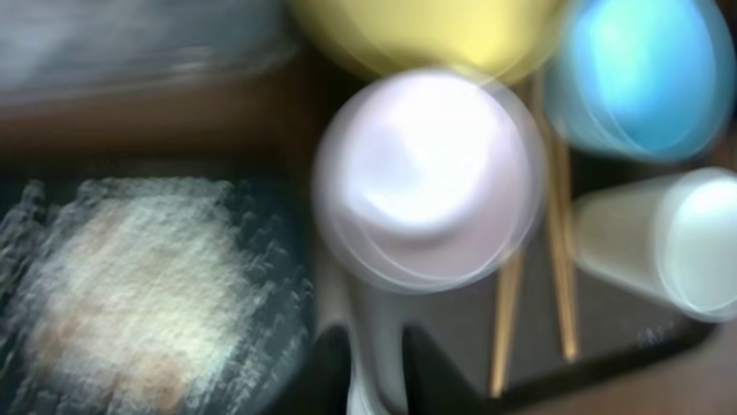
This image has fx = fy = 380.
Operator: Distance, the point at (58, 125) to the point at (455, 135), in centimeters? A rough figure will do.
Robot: About 23 cm.
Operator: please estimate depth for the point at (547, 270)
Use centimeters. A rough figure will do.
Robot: About 27 cm.
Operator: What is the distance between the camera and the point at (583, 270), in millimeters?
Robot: About 281 mm.
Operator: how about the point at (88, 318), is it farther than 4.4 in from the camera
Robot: Yes.
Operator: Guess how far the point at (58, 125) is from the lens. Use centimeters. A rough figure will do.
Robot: About 21 cm.
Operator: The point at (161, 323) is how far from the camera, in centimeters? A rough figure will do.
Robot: About 22 cm.
